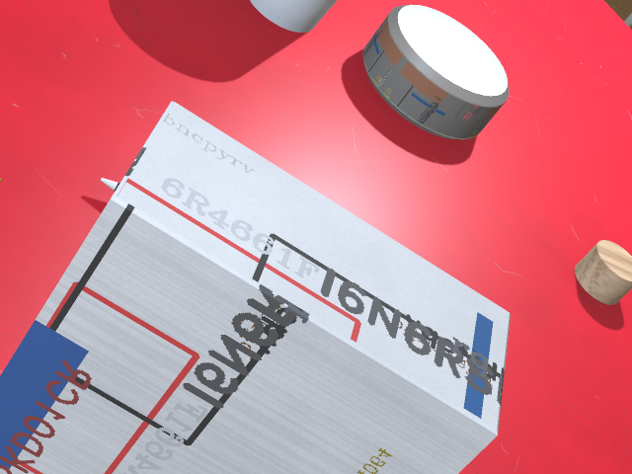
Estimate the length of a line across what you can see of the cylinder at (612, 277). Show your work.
True size ≈ 3.0 cm
Endpoints: (588, 253), (627, 292)
Size in the image = √((627 − 588)² + (292 − 253)²) = 55 px
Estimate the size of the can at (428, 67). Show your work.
True size ≈ 8.3 cm
Endpoints: (377, 29), (493, 116)
Size in the image = √((493 − 377)² + (116 − 29)²) = 145 px
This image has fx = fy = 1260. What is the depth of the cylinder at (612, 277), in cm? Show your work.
Distance from the camera = focal length × true size ÷ size in the image = 1260 × 3.0 ÷ 55 = 68.7 cm
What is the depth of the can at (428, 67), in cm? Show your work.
Distance from the camera = focal length × true size ÷ size in the image = 1260 × 8.3 ÷ 145 = 72.1 cm
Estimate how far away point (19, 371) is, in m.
0.270
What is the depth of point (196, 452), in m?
0.273
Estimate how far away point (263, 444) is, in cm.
26.8
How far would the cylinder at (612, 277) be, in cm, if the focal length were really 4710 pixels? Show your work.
Distance from the camera = focal length × true size ÷ size in the image = 4710 × 3.0 ÷ 55 = 256.9 cm
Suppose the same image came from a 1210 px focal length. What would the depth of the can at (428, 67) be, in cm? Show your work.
Distance from the camera = focal length × true size ÷ size in the image = 1210 × 8.3 ÷ 145 = 69.3 cm
